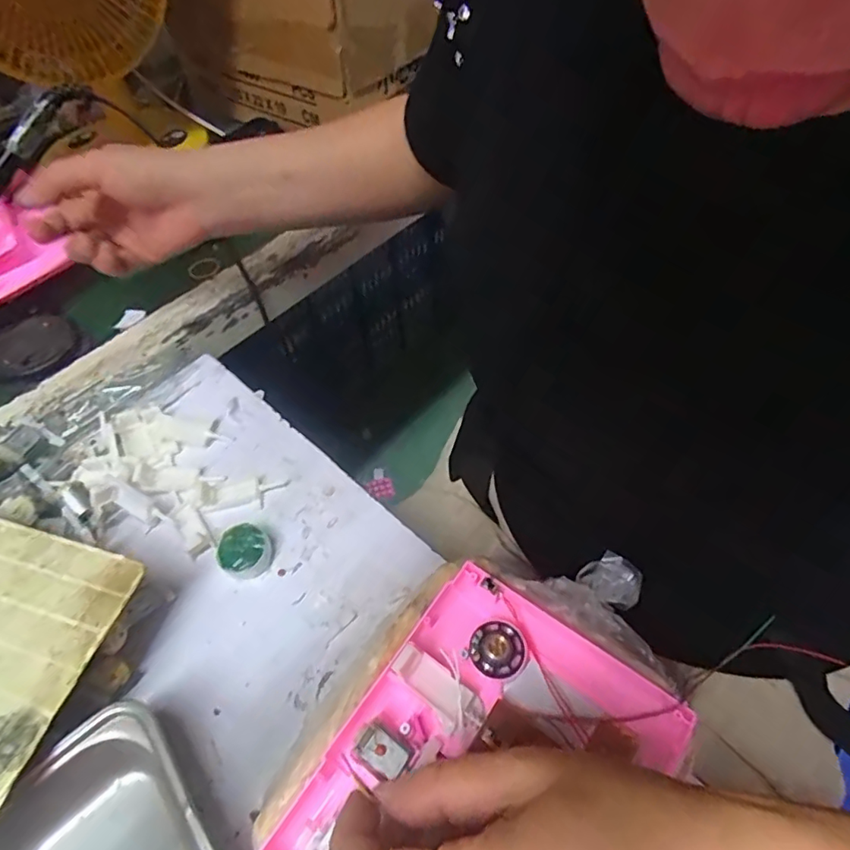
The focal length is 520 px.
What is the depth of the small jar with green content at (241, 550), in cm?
34.3
